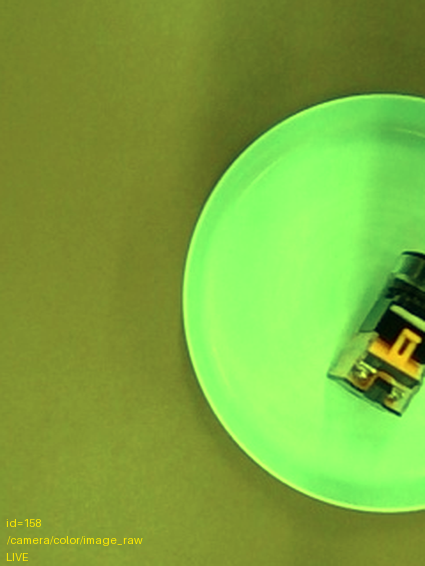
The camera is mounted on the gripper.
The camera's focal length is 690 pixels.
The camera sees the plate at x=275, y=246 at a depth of 31.3 centimeters.
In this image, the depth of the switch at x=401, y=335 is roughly 28.3 centimeters.
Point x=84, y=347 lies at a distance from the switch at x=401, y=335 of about 13.9 centimeters.
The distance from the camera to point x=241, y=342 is 30.9 centimeters.
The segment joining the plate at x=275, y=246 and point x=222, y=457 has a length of 9.9 centimeters.
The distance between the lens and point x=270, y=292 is 31.2 centimeters.
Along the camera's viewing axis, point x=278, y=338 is 31.2 centimeters out.
